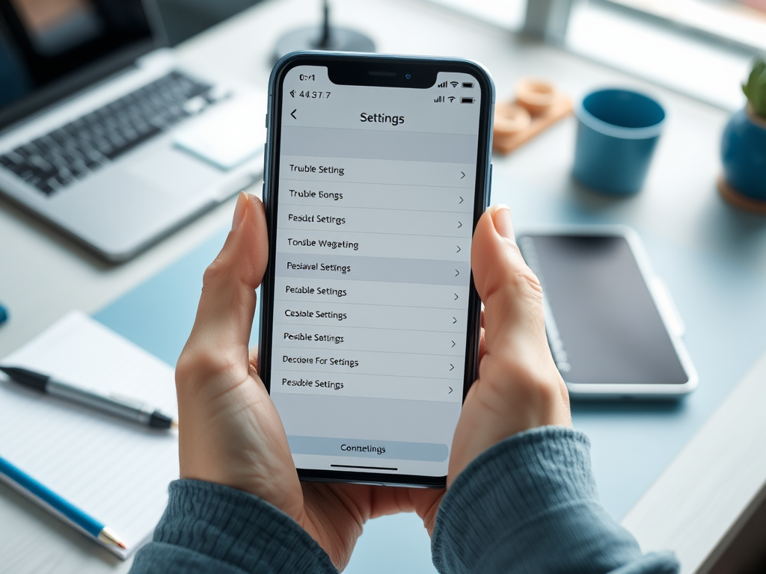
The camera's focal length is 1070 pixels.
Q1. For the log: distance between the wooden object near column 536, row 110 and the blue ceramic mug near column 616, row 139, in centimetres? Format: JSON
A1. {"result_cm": 13.1}

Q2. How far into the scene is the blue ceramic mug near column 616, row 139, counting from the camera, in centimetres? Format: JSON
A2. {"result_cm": 87.9}

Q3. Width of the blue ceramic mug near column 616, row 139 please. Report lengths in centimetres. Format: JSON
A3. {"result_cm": 8.9}

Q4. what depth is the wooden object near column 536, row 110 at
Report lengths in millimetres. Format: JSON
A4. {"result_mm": 992}

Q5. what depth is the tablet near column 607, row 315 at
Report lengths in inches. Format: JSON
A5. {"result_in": 30.9}

